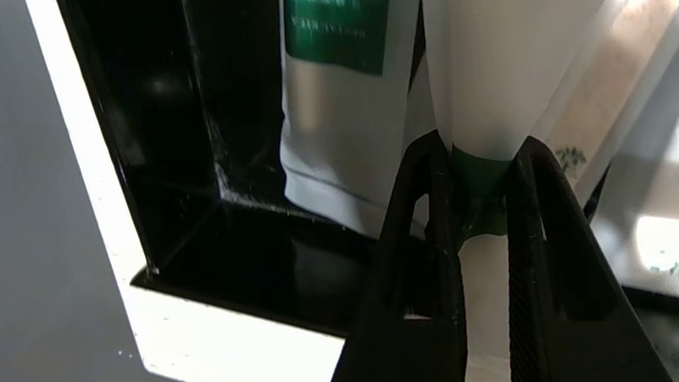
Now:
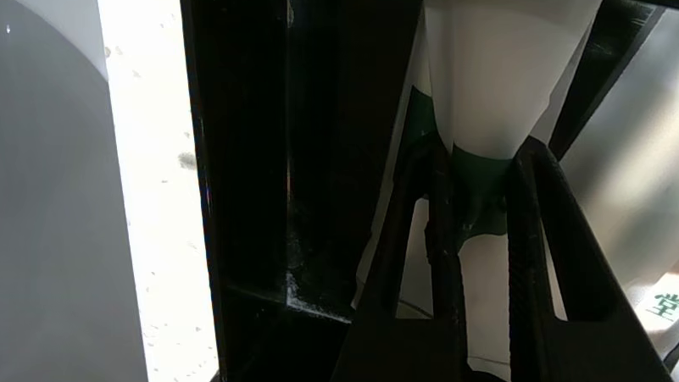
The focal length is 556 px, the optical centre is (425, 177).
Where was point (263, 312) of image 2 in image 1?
[188, 199]
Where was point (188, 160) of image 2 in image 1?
hidden
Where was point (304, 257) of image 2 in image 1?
[228, 146]
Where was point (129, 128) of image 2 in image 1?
[48, 30]
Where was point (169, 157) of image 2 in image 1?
hidden
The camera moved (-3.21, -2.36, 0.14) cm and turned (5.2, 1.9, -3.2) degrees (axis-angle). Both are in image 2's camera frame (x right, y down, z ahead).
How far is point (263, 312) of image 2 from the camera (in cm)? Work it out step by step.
Same point in image 1: (188, 199)
Lens distortion: small
With the camera's turn undone = (188, 199) rotated by (-5.2, -1.9, 3.2) degrees = (162, 236)
Disparity in x = 162 - 263 = -101 px
Pixels from centre = 162 - 425 = -263 px
Depth = (focal length * move right - pixels from centre * move ahead) / disparity = (556 * (-3.21) - (-263) * 0.14) / (-101) = (-1784.76 - (-36.82)) / (-101) = -1747.94 / (-101) = 17.3 cm
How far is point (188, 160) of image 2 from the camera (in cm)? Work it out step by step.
Same point in image 1: hidden, so can't triangulate
Depth by eye: about 18.7 cm
